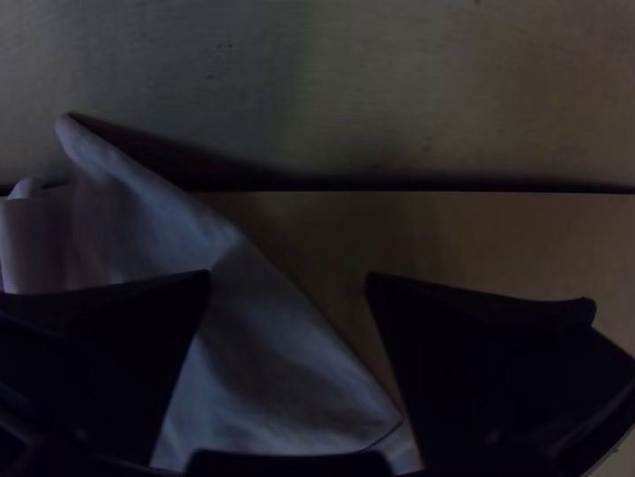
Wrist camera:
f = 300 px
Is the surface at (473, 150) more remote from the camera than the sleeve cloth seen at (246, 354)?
yes

